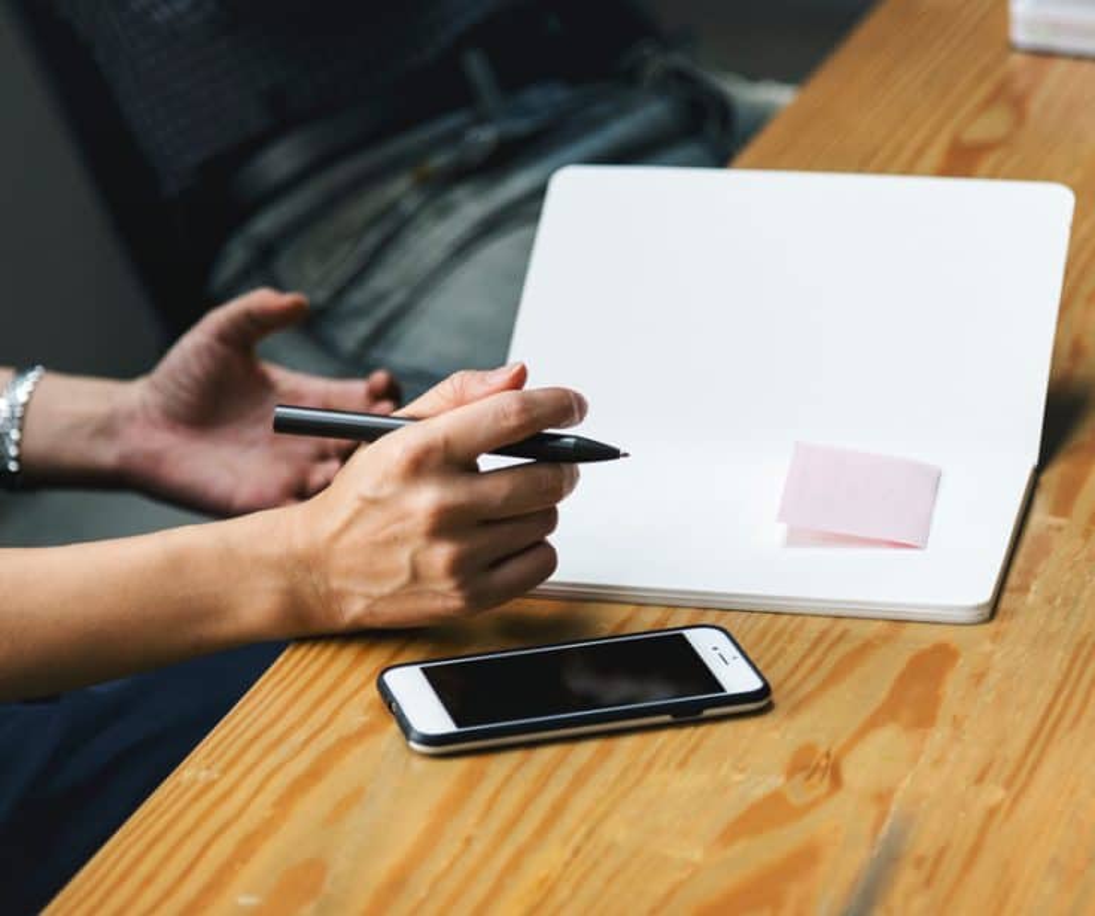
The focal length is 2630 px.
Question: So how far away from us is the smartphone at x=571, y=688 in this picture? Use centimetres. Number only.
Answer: 96.0

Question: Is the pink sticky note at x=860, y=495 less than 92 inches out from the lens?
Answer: yes

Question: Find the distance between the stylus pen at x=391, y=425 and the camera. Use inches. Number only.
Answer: 39.8

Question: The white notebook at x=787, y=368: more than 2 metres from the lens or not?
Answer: no

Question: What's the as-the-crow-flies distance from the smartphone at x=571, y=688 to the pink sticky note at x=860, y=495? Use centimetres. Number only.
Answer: 14.6

